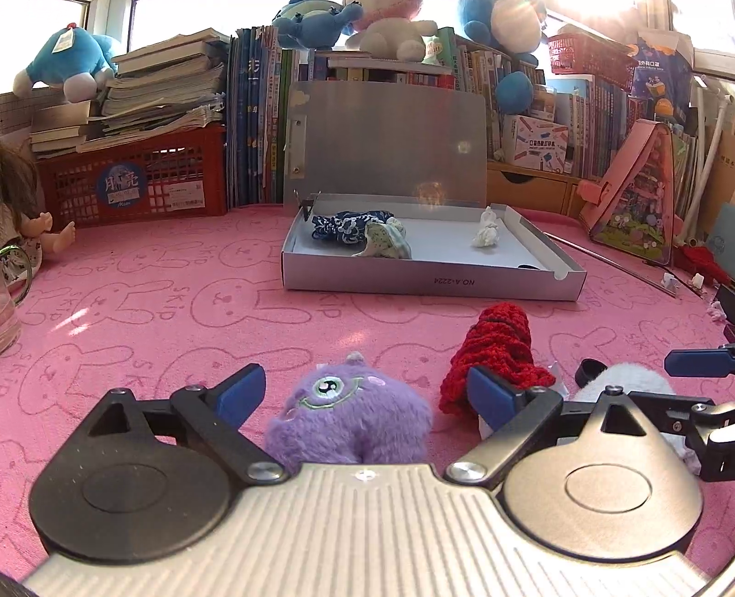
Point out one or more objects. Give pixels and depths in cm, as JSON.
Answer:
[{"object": "blue patterned cloth", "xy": [346, 224], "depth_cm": 35.8}, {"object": "pale green cloth", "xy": [386, 242], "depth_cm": 27.9}, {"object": "white crumpled wad", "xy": [488, 235], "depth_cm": 39.6}, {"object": "red basket", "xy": [133, 184], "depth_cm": 44.0}, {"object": "open silver box", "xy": [426, 278], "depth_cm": 29.1}, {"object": "purple fuzzy monster toy", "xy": [349, 423], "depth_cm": 14.0}]

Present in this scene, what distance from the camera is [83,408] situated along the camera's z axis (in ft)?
0.500

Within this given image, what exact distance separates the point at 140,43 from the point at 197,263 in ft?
2.159

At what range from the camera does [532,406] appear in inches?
3.41

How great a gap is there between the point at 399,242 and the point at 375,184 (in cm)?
25.2

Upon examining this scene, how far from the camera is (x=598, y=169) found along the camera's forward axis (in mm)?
586

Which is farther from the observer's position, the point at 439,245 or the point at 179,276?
the point at 439,245

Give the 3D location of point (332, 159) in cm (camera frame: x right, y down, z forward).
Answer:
(-5.1, -19.1, 48.5)

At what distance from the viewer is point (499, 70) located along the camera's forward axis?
510mm

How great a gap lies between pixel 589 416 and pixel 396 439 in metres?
0.086

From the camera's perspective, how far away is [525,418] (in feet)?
0.262

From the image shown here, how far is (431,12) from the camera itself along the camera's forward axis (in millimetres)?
494

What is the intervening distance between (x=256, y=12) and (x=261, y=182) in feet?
1.394

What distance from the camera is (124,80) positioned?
0.357m

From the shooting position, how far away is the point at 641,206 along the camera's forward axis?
1.443 ft

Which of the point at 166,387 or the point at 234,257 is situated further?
the point at 234,257

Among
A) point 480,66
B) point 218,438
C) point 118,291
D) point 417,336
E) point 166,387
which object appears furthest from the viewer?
point 480,66

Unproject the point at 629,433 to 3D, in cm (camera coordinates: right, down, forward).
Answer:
(7.4, 4.1, 7.0)
